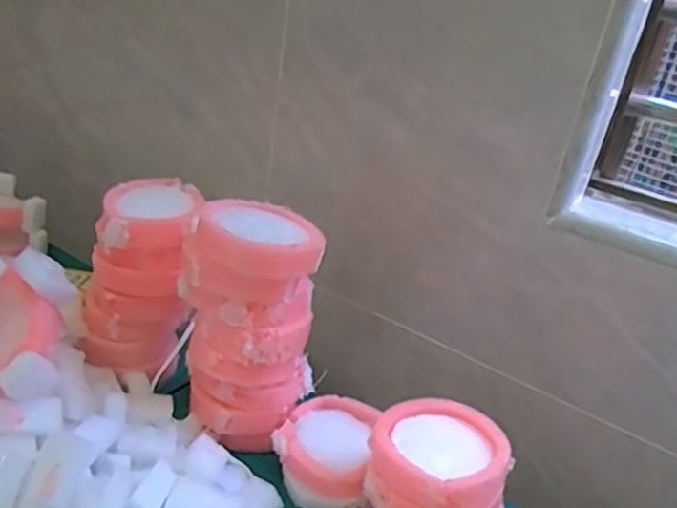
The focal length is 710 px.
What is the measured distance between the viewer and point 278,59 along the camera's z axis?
0.824 metres

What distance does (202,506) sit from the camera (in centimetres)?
52.1

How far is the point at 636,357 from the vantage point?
0.682m

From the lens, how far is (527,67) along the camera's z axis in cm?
66.6

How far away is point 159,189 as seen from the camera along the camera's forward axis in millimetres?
684

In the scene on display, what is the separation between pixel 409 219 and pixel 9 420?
0.477m

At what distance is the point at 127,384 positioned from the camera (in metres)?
0.663

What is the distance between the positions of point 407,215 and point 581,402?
0.269 meters

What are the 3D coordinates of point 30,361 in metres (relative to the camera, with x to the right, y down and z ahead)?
(-0.235, 0.081, 0.516)

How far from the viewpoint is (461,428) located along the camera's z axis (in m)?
0.562

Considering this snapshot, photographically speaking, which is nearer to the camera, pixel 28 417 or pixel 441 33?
pixel 28 417

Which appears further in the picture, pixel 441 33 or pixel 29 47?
pixel 29 47

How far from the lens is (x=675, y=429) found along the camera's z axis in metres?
0.672

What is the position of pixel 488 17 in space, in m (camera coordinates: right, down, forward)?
(0.133, -0.211, 0.674)

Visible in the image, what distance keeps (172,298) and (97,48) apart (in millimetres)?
583

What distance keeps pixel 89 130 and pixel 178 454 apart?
0.720m

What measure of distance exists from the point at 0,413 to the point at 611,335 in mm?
544

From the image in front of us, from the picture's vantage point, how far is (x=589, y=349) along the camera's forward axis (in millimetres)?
708

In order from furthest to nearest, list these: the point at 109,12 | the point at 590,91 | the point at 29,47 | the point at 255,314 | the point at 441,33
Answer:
the point at 29,47
the point at 109,12
the point at 441,33
the point at 590,91
the point at 255,314

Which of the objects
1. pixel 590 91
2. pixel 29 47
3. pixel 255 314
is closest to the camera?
pixel 255 314

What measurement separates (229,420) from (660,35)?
1.880 ft

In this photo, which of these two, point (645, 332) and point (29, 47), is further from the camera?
point (29, 47)

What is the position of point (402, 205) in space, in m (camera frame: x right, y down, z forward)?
(0.070, -0.053, 0.811)
